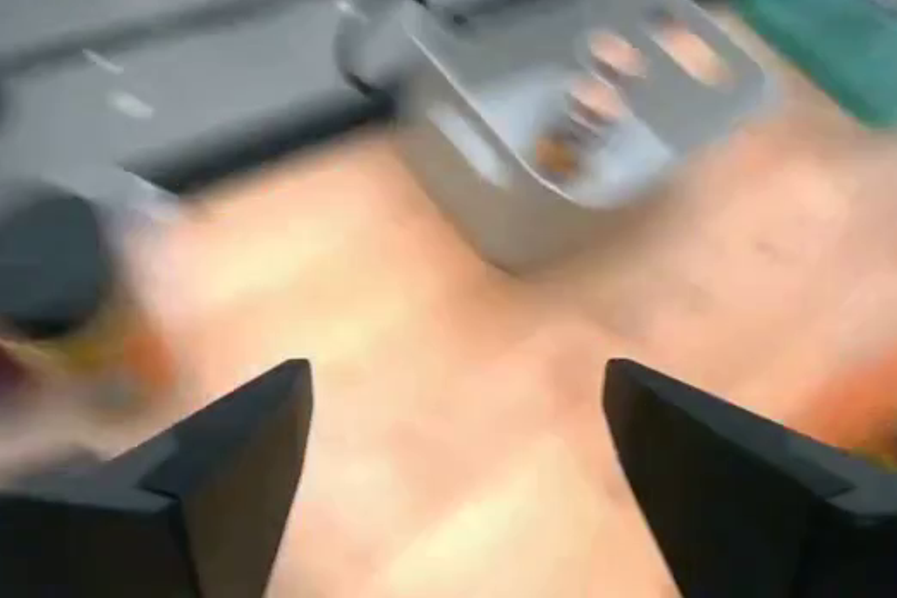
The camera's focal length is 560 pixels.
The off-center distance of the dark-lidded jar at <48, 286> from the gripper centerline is 12.5 centimeters left.
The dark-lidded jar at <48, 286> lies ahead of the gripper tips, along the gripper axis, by 7.3 centimeters.
